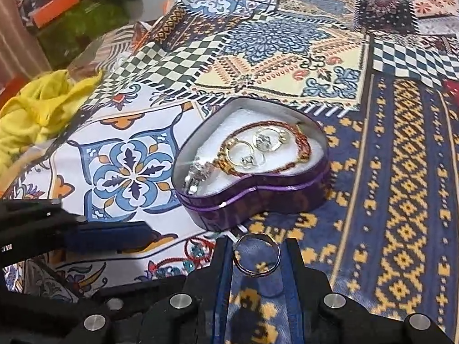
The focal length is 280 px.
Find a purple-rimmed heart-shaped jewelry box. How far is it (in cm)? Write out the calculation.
Location: (252, 194)
Edges: (171, 177), (327, 142)
Size in pixels = √((327 − 171)² + (177 − 142)²) = 160 px
Actual size ≈ 9.9 cm
Depth = focal length × actual size / size in pixels = 280 × 9.9 / 160 = 17.3 cm
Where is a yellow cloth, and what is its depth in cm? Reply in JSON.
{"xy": [44, 106], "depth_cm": 50.6}
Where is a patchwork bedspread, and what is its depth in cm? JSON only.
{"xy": [444, 219], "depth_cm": 14.0}
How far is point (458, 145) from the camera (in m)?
0.17
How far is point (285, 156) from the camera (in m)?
0.18
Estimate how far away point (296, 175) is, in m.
0.15
